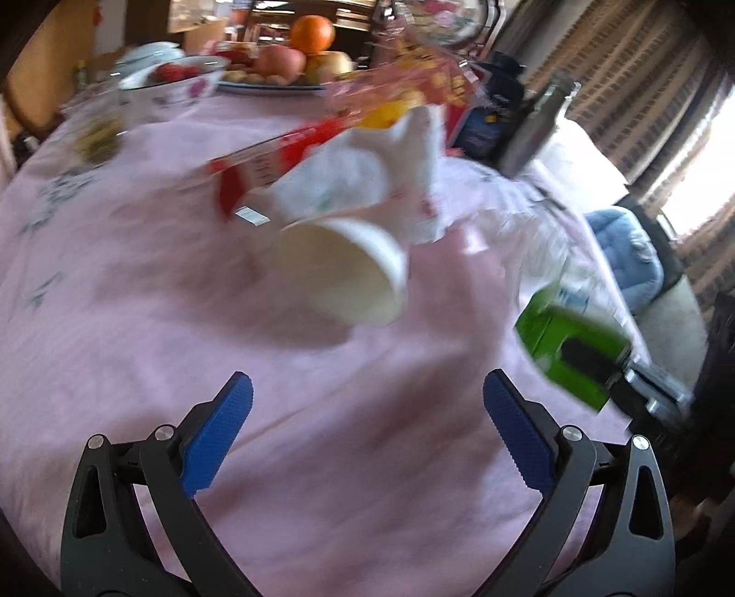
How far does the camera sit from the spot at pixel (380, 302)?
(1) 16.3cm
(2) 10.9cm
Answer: (1) 16.3cm
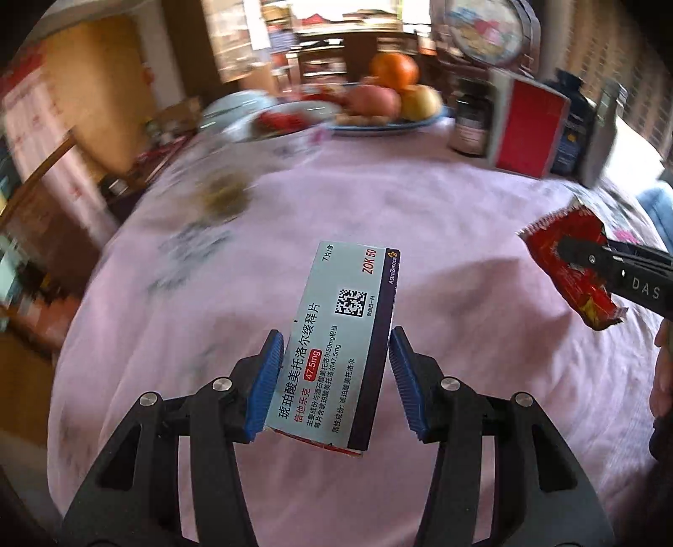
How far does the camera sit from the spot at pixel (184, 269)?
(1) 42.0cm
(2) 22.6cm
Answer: (2) 22.6cm
